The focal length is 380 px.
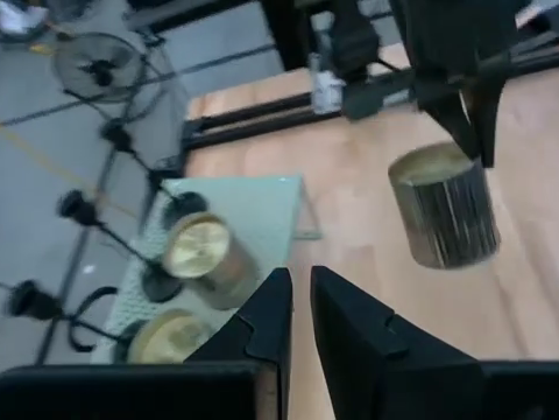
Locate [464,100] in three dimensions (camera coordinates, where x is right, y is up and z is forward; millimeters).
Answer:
(149, 88, 311)

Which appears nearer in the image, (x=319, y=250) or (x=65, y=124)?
(x=319, y=250)

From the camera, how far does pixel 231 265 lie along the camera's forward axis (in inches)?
14.58

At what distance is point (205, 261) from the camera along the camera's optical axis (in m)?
0.363

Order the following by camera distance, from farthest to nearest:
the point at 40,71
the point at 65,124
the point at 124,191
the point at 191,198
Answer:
the point at 40,71, the point at 65,124, the point at 124,191, the point at 191,198

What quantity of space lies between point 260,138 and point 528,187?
18.46 inches

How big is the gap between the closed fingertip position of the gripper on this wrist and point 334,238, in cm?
49.3

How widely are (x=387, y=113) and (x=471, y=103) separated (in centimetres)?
42.7

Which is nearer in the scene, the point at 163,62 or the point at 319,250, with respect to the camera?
the point at 319,250

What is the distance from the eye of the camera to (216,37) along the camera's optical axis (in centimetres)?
292.4

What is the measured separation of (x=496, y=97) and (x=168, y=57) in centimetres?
303.0

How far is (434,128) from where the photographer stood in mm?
663

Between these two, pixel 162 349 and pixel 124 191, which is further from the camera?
pixel 124 191

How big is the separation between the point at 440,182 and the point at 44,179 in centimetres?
262.7

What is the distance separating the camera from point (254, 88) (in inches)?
34.28

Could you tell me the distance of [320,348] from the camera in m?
0.094

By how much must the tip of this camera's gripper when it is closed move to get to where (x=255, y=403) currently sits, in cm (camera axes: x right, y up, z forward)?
(-0.7, 0.2, -7.4)

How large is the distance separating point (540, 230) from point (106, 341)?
1.886ft

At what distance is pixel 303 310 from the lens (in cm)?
54.3

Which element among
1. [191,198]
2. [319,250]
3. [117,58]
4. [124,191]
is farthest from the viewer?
[117,58]

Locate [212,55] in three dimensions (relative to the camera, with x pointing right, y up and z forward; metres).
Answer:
(-0.501, 1.148, 2.786)

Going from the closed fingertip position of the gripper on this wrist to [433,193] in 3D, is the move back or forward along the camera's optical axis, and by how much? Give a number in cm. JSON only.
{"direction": "forward", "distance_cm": 20.0}

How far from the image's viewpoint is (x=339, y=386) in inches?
3.13

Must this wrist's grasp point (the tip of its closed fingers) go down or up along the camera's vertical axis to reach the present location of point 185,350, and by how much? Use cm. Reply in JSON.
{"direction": "down", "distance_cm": 10.6}

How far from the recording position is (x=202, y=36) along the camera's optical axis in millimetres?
2997

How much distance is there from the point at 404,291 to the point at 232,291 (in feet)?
0.837

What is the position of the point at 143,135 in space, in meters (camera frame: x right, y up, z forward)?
(-0.880, 0.478, 2.399)
